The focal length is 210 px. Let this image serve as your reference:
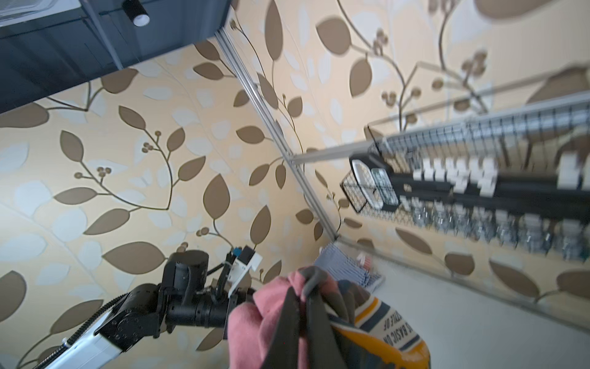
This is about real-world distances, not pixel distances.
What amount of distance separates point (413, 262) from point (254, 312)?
74.8 cm

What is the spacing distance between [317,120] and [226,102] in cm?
39.5

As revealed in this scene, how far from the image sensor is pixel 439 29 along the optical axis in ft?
1.068

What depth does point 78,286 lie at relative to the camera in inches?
23.29

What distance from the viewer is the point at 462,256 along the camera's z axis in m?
0.537

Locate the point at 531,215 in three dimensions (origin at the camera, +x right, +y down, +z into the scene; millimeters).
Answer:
(253, 37, 226)

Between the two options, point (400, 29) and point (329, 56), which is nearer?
point (400, 29)

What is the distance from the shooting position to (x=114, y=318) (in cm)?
34.1

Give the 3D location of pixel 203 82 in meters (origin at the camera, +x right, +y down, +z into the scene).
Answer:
(-0.368, -0.344, 0.773)

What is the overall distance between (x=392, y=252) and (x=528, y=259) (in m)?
0.372

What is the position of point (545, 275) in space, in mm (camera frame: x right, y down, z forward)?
(493, 182, 415)

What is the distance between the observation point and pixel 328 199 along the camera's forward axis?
891 millimetres

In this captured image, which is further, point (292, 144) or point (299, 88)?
point (292, 144)

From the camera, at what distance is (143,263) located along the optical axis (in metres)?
0.670

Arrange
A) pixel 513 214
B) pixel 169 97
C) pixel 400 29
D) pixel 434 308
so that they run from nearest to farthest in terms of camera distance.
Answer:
pixel 513 214 → pixel 400 29 → pixel 434 308 → pixel 169 97

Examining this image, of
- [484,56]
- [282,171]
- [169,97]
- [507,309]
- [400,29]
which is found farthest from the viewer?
[282,171]

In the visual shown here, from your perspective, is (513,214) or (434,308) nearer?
(513,214)

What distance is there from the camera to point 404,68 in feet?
1.291

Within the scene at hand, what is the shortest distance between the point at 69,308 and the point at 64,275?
0.293ft

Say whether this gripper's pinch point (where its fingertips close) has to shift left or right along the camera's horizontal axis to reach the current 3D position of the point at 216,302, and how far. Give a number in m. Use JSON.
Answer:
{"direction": "left", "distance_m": 0.166}

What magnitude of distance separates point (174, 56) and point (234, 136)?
319 mm

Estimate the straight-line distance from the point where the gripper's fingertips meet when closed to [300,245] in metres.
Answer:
0.921

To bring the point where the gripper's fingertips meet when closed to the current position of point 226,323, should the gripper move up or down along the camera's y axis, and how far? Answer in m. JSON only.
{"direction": "down", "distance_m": 0.205}

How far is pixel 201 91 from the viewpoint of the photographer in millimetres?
768

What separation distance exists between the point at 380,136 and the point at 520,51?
10.43 inches

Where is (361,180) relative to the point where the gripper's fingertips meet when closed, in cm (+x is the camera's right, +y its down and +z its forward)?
(12.0, -4.9, 31.2)

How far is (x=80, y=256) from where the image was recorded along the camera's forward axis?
596 millimetres
